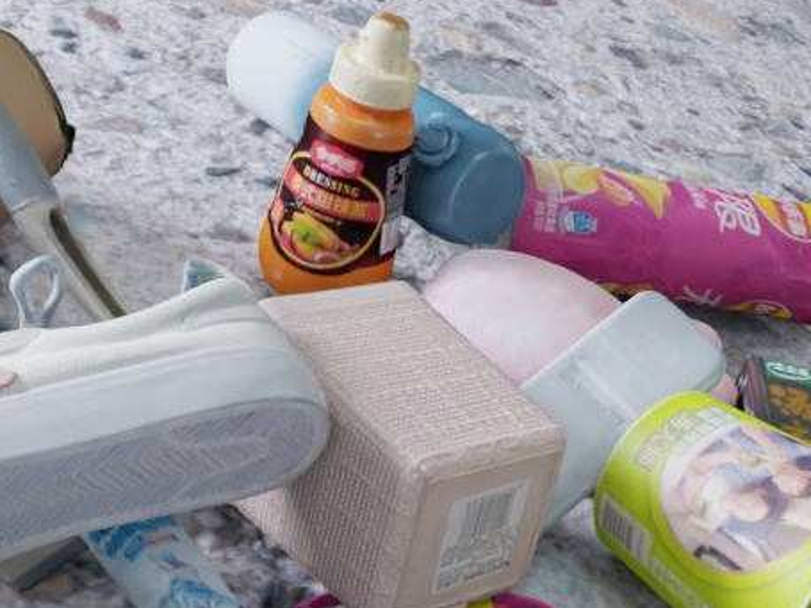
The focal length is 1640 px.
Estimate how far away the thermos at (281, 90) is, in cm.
86.8
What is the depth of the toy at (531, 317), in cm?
80.4
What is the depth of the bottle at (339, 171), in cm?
77.6
